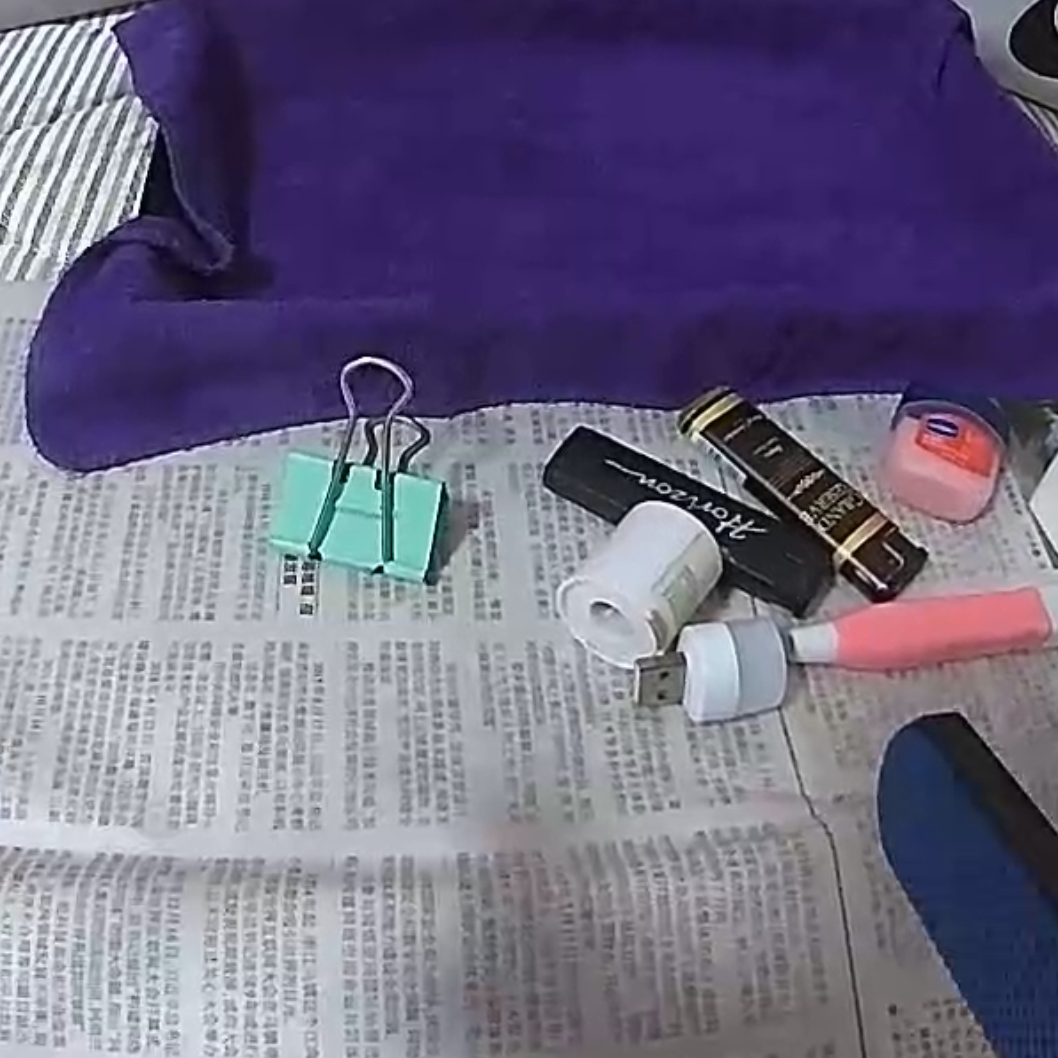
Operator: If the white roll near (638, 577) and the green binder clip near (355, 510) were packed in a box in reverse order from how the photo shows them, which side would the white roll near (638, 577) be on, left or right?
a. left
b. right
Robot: a.
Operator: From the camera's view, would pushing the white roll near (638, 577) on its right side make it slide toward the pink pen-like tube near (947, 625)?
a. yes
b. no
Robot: b.
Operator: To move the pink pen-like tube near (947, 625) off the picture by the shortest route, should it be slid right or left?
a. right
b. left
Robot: a.
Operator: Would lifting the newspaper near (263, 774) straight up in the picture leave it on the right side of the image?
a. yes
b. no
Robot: b.
